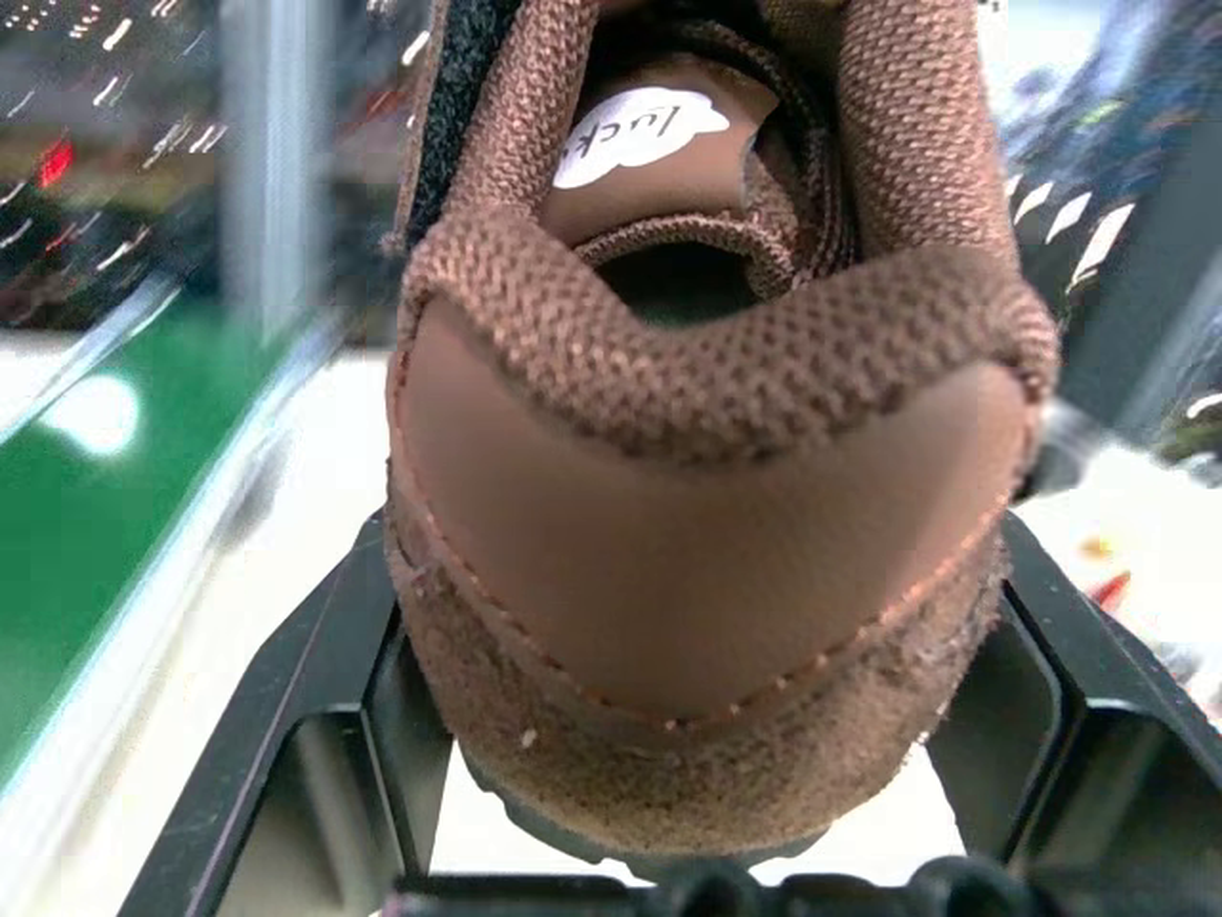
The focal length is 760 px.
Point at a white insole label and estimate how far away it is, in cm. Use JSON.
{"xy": [648, 132], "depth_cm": 8.2}
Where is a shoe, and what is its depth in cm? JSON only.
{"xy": [709, 461], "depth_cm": 5.3}
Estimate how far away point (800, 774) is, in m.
0.061
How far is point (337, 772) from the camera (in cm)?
6.6
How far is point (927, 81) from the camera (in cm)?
6.5
